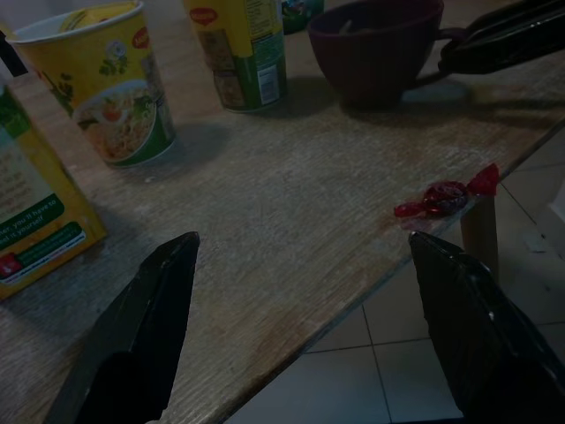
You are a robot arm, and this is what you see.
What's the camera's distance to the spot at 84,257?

22.8 cm

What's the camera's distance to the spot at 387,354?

83.2 cm

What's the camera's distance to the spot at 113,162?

29.9 cm

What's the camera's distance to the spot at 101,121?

26.3 cm

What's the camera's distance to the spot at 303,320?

17.7 cm

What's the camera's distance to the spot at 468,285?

7.6 cm

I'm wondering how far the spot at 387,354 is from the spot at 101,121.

79.4 cm

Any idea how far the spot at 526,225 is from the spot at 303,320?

97.2 cm

